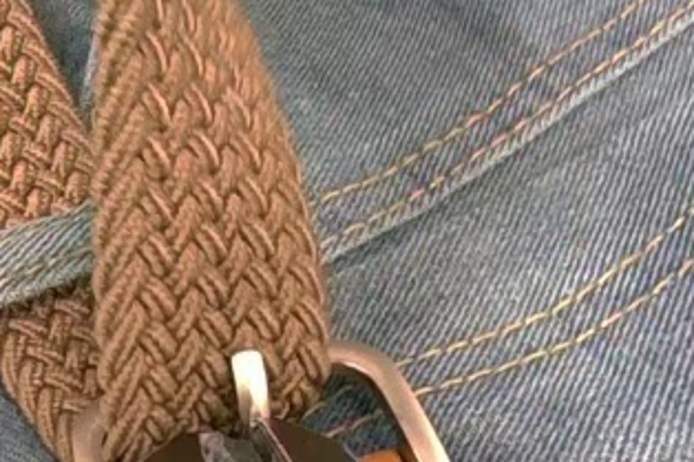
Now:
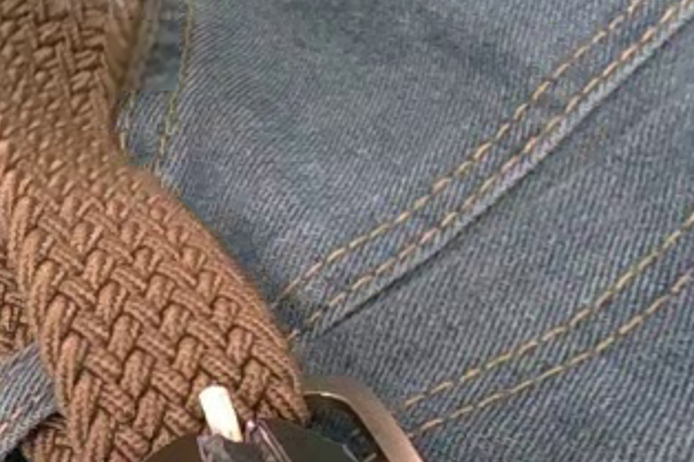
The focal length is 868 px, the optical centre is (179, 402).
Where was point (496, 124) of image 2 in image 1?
[489, 97]
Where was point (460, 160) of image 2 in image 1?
[452, 125]
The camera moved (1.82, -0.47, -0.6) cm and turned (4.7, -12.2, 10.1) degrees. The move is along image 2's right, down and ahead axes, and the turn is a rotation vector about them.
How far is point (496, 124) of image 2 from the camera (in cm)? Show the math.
Match in image 1: (489, 97)
Lens distortion: small
With the camera's turn undone = (489, 97) rotated by (-4.7, 12.2, -10.1) degrees = (645, 80)
Parallax in x = 645 - 496 = 149 px
Pixels from centre = 645 - 179 = 466 px
Depth = (focal length * move right - pixels from centre * move ahead) / parallax = (868 * 1.82 - 466 * (-0.6)) / 149 = (1579.76 - (-279.6)) / 149 = 1859.36 / 149 = 12.5 cm
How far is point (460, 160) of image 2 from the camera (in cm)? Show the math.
Match in image 1: (452, 125)
Lens distortion: small
With the camera's turn undone = (452, 125) rotated by (-4.7, 12.2, -10.1) degrees = (609, 118)
Parallax in x = 609 - 460 = 149 px
Pixels from centre = 609 - 179 = 430 px
Depth = (focal length * move right - pixels from centre * move ahead) / parallax = (868 * 1.82 - 430 * (-0.6)) / 149 = (1579.76 - (-258)) / 149 = 1837.76 / 149 = 12.3 cm
